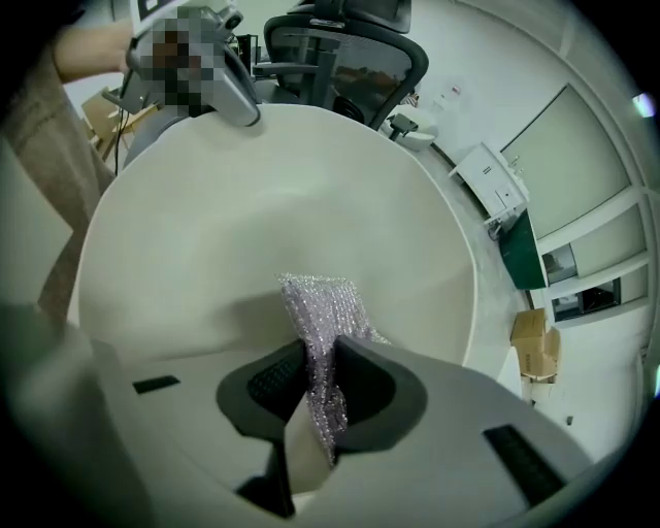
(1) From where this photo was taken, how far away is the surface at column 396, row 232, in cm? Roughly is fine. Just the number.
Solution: 16
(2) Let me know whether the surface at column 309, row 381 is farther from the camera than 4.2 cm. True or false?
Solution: True
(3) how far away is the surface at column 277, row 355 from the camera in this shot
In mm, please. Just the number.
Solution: 70
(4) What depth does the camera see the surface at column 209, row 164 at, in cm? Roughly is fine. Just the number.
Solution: 13
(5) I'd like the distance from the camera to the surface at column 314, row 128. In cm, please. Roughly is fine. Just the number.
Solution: 14
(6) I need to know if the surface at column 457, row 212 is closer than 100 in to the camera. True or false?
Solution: True
